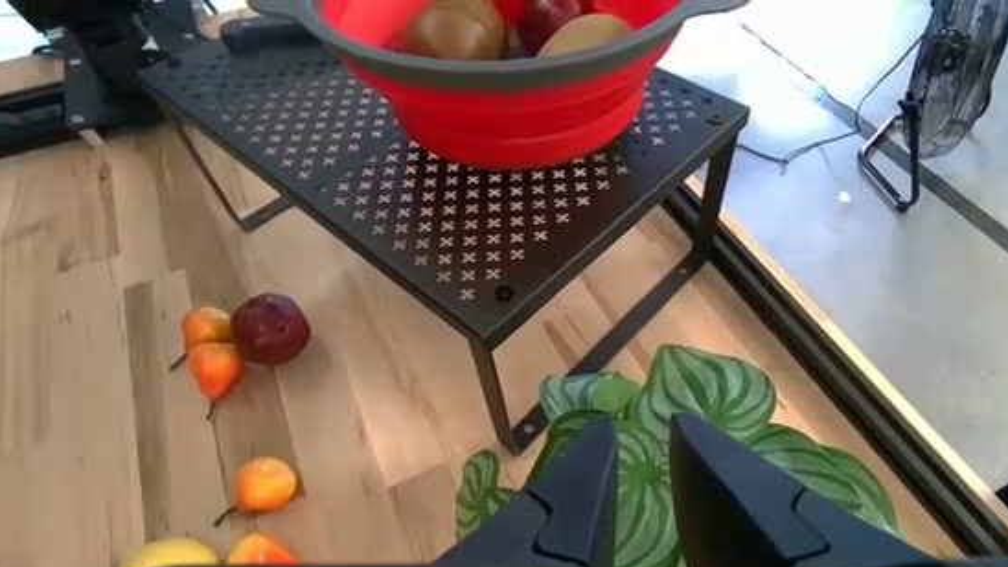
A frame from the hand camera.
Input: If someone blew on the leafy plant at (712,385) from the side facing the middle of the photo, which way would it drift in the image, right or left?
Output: right
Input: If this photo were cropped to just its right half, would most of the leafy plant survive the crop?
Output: yes
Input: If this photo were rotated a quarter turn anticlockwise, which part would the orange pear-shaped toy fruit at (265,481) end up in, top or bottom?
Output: bottom
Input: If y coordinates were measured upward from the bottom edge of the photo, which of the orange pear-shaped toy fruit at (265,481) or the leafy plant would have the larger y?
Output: the leafy plant
